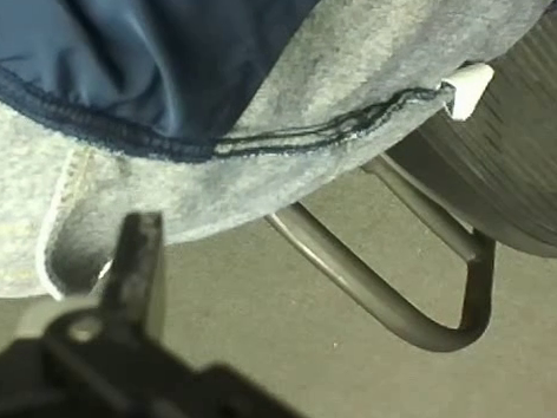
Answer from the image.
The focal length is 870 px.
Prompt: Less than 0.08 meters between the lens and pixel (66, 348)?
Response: No.

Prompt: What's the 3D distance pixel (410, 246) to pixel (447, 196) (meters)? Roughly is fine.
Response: 0.7 meters.

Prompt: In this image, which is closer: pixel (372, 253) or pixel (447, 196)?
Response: Pixel (447, 196).

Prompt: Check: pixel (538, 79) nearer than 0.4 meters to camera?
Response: No.

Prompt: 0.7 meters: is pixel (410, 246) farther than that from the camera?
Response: Yes.

